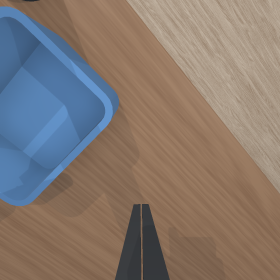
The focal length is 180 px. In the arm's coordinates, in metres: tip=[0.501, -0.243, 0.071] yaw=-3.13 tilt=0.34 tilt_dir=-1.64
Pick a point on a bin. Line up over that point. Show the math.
Bin: pixel (44, 106)
Spot straight below the gripper: (137, 138)
Offset right in the image ~ -0.136 m
Offset up in the image ~ 0.052 m
Image right, in the arm's axes = (cos(yaw), sin(yaw)) = (cos(-3.13), sin(-3.13)) = (-1.000, -0.012)
Image up, in the arm's axes = (-sin(yaw), cos(yaw)) = (0.012, -1.000)
Move = offset right * image right + offset up * image up = -0.136 * (-1.000, -0.012) + 0.052 * (0.012, -1.000) = (0.137, -0.050) m
New position = tip + move = (0.501, -0.243) + (0.137, -0.050) = (0.638, -0.293) m
Distance to move = sqrt(0.137**2 + (-0.050)**2) = 0.146 m
Lined up before the move (within 0.02 m)? 0.146 >= 0.02, so no
